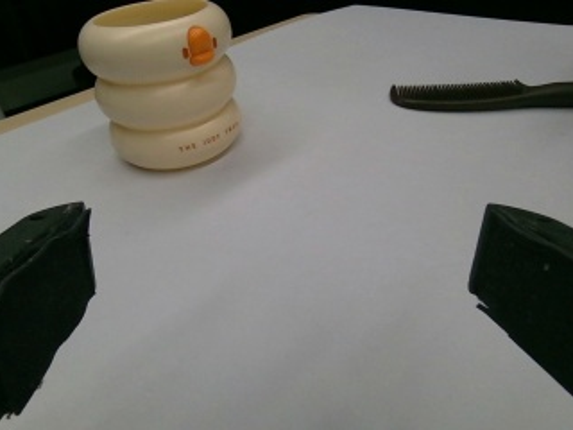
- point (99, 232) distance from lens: 230 mm
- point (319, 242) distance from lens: 219 mm
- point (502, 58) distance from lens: 441 mm
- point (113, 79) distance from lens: 237 mm
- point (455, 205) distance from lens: 243 mm
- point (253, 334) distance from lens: 173 mm
